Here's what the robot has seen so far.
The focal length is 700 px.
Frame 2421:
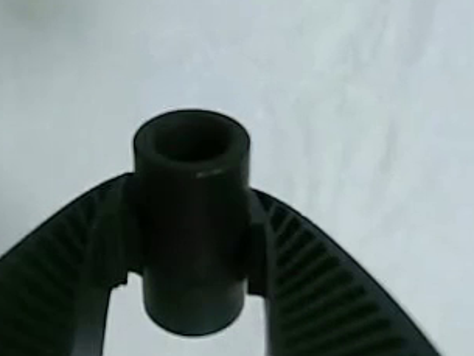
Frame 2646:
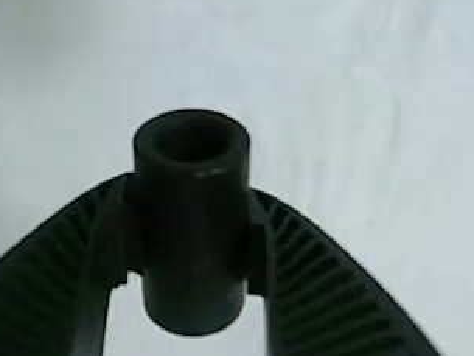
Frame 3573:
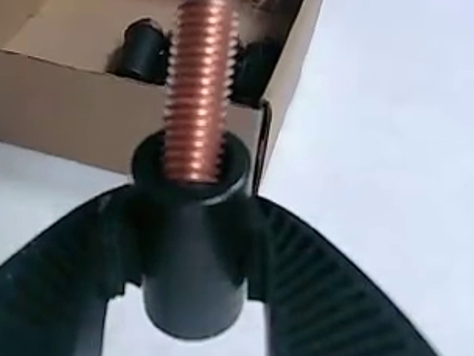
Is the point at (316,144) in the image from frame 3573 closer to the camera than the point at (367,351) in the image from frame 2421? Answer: No.
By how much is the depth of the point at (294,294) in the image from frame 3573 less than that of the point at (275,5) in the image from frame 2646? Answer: 8.3 centimetres.
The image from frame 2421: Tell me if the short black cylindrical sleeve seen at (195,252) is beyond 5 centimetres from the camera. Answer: Yes.
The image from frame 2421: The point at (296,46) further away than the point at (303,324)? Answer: Yes.
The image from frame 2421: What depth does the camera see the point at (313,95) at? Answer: About 19.4 centimetres.
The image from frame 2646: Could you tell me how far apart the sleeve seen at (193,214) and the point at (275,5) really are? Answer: About 9.1 centimetres.
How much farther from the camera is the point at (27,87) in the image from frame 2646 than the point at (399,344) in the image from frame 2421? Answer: 9.2 centimetres.
